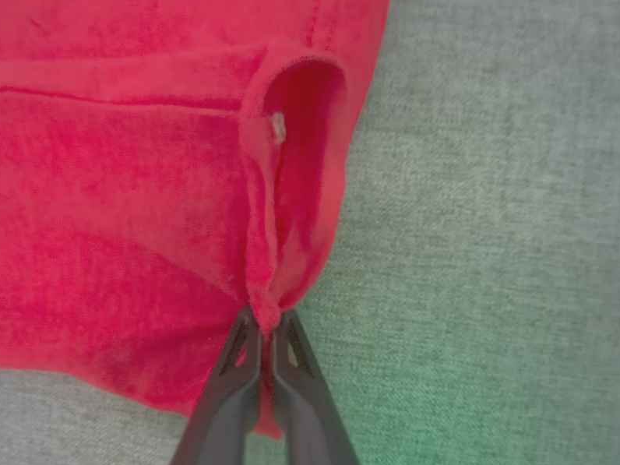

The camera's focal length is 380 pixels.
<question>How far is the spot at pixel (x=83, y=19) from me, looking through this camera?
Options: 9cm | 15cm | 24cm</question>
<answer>9cm</answer>
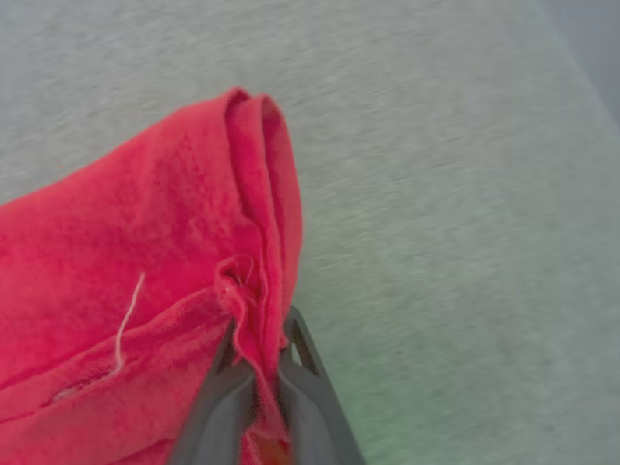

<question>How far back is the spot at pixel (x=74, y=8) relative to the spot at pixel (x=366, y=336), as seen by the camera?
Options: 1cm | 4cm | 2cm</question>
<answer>2cm</answer>
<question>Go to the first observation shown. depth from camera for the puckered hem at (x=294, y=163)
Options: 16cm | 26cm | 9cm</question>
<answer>9cm</answer>
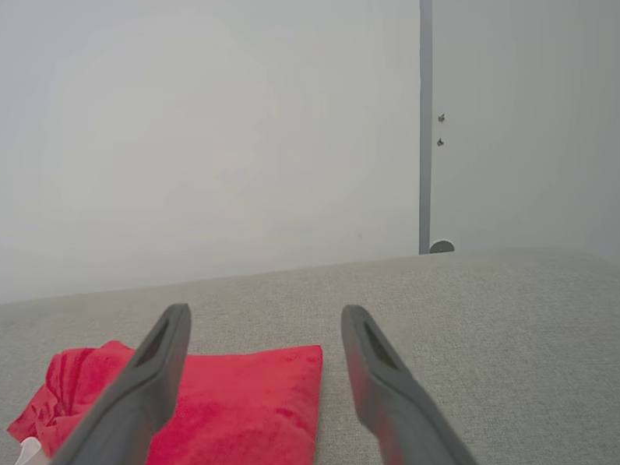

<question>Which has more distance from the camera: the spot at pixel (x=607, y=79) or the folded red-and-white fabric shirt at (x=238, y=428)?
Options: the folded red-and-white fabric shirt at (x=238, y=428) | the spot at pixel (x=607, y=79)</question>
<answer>the spot at pixel (x=607, y=79)</answer>
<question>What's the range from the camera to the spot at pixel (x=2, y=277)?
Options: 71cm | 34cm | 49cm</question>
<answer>71cm</answer>
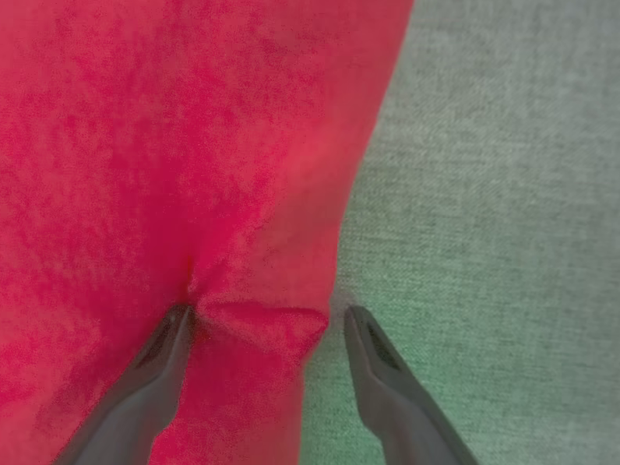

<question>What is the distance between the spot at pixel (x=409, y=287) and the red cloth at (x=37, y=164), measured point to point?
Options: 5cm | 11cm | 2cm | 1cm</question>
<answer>11cm</answer>
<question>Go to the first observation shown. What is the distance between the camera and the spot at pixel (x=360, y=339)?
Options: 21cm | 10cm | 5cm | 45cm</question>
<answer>10cm</answer>
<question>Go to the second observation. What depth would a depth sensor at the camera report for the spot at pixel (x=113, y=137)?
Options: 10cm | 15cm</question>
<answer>15cm</answer>
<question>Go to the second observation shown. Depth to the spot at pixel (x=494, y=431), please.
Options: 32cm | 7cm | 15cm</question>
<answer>15cm</answer>
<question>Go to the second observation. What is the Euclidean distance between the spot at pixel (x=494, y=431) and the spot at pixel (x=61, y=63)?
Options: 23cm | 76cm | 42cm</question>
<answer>23cm</answer>
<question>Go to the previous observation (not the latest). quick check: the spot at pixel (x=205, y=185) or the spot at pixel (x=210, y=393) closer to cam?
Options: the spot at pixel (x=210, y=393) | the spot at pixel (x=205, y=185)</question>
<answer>the spot at pixel (x=210, y=393)</answer>
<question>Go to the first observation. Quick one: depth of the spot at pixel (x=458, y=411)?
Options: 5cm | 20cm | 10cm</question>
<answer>10cm</answer>
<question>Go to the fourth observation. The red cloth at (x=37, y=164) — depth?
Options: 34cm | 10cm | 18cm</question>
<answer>10cm</answer>
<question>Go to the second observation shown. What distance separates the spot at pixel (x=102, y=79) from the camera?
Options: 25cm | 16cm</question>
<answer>16cm</answer>
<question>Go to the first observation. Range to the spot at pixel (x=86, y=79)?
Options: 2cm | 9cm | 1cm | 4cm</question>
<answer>9cm</answer>
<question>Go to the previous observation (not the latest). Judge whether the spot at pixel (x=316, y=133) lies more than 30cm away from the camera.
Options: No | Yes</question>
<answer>Yes</answer>
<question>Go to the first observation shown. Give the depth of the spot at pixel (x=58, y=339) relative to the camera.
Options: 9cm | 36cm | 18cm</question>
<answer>9cm</answer>
